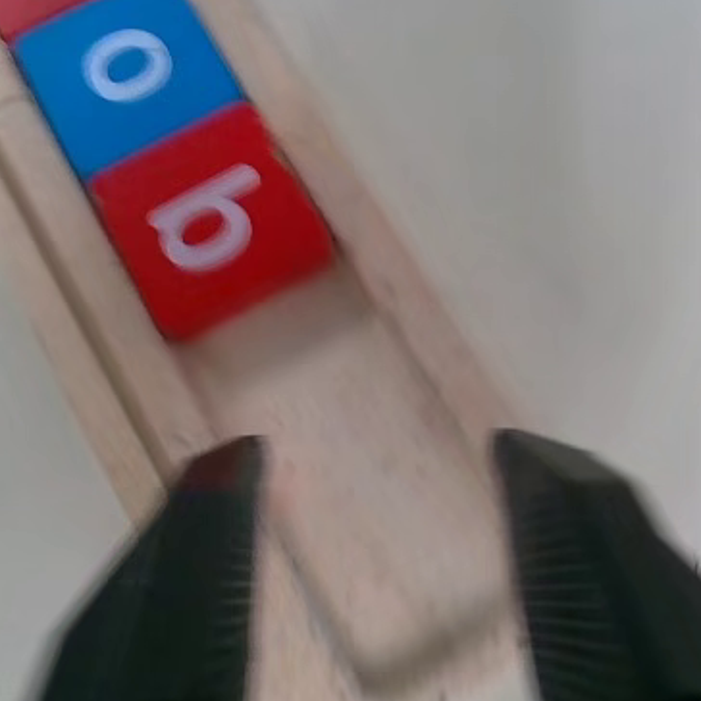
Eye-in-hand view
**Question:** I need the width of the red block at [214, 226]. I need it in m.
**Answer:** 0.032 m

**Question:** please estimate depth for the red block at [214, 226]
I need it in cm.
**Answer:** 12.7 cm

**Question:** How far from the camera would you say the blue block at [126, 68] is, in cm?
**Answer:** 13.4 cm

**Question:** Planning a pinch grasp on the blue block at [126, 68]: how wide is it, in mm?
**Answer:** 32 mm

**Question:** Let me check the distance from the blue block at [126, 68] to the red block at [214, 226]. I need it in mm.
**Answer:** 35 mm

